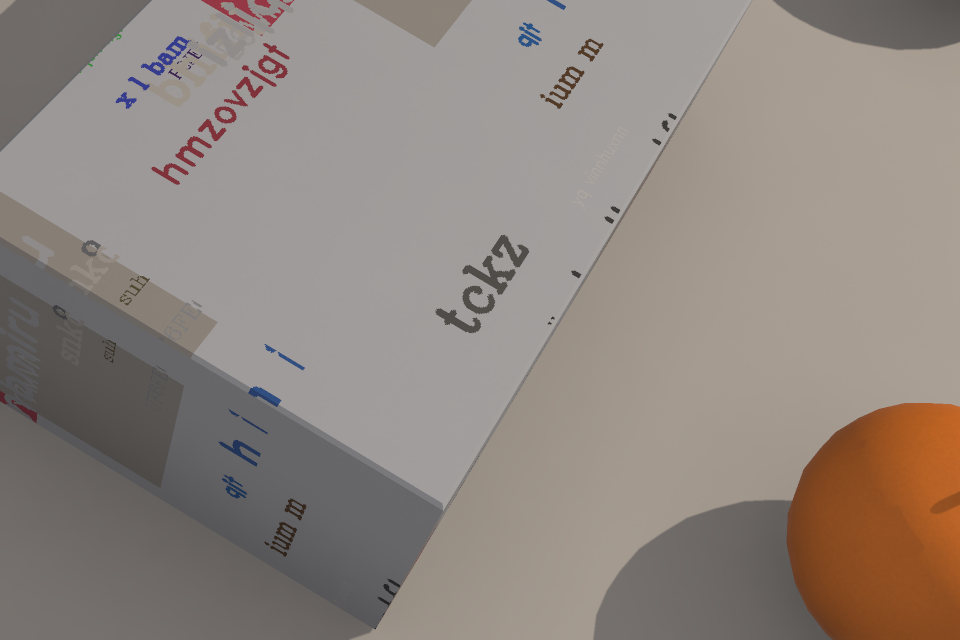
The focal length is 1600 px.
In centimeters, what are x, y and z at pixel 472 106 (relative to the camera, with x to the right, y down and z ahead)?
(-0.2, -4.6, 34.5)

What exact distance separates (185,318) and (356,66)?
7.6cm

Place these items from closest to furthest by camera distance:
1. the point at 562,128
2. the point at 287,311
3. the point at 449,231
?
the point at 287,311 → the point at 449,231 → the point at 562,128

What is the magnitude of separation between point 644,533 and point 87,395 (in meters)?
0.131

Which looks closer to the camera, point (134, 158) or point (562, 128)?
point (134, 158)

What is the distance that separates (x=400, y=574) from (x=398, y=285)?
57 millimetres

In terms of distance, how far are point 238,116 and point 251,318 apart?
4.9 centimetres

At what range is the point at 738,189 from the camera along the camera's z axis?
43.6 cm

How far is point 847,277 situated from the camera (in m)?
0.430

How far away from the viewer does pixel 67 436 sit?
341mm

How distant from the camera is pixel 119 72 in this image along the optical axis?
12.76 inches

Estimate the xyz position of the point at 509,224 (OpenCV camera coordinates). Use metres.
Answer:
(0.006, -0.020, 0.330)

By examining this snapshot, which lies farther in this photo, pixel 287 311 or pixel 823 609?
pixel 823 609

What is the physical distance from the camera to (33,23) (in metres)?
0.402

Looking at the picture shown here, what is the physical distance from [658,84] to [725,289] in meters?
0.073

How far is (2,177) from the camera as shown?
0.303 metres

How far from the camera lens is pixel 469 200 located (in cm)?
33.1

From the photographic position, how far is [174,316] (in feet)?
0.975

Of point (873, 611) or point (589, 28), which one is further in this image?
point (589, 28)

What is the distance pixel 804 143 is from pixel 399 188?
168mm

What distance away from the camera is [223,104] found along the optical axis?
12.87 inches

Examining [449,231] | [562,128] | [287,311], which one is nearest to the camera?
[287,311]

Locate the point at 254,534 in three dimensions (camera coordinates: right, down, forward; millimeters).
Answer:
(-47, 45, 333)
